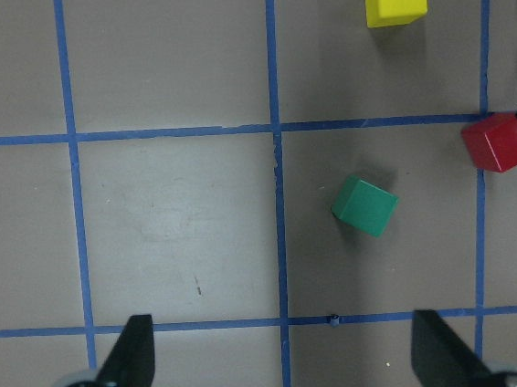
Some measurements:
How far off is the red block near (501, 142) from the hand's fingertips? Answer: ~0.393 m
